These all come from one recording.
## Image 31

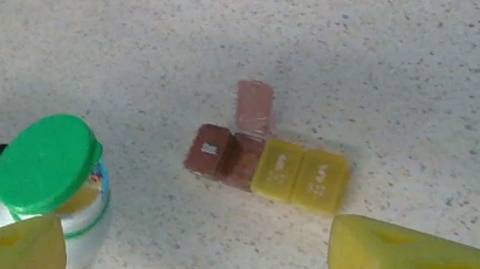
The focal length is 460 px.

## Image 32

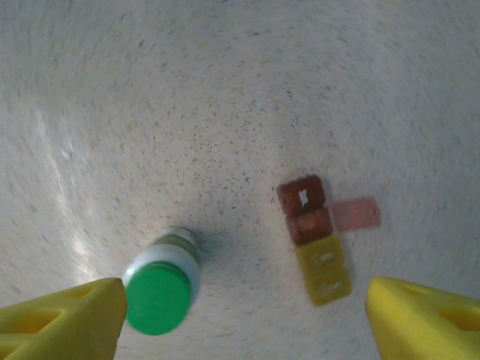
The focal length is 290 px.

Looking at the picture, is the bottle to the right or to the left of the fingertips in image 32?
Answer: left
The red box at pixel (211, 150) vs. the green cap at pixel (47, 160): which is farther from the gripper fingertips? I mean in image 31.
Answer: the red box
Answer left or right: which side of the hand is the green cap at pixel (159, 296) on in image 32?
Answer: left
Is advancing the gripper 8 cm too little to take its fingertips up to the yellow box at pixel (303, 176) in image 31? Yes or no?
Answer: yes
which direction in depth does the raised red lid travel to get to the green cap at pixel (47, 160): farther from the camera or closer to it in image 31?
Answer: closer
